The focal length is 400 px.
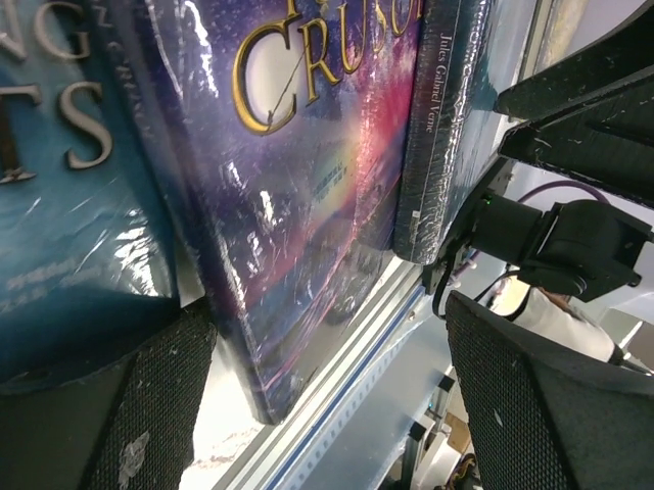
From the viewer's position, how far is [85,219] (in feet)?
0.288

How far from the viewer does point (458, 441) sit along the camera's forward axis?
0.997m

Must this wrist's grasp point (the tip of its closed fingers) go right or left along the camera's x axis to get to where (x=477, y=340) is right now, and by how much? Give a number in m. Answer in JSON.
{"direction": "right", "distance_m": 0.042}

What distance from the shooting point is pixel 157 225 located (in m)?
0.104

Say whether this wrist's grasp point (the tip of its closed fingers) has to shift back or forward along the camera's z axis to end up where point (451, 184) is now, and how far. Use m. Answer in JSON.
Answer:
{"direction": "forward", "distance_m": 0.058}

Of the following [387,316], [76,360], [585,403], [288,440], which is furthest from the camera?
[387,316]

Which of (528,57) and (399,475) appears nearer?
(528,57)

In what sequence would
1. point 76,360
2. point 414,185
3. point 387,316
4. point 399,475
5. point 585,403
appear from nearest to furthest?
point 585,403, point 76,360, point 414,185, point 387,316, point 399,475

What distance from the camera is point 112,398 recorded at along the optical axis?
0.255 ft

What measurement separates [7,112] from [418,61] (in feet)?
0.486

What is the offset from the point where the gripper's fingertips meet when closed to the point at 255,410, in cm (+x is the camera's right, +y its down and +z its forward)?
(-3.0, 4.9, 1.6)

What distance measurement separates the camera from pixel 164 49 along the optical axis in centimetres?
7.0

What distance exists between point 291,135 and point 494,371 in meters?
0.081

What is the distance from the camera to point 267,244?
0.118 metres

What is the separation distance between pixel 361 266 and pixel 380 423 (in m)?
0.382

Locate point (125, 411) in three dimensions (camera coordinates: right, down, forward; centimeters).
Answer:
(-4.3, 3.4, 8.2)

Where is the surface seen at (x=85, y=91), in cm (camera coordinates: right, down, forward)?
(-4.9, -3.0, 7.7)

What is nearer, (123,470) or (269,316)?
(123,470)

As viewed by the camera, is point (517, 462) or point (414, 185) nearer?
point (517, 462)

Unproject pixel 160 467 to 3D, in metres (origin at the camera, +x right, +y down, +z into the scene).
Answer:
(-0.043, 0.055, 0.099)

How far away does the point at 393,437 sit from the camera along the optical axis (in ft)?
2.091

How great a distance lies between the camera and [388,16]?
0.134m

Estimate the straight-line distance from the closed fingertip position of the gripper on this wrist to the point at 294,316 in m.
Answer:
0.015

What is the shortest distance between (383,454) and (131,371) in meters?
0.633

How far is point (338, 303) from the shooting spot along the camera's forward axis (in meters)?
0.188

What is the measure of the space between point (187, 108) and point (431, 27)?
0.406 feet

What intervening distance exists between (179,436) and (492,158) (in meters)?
0.408
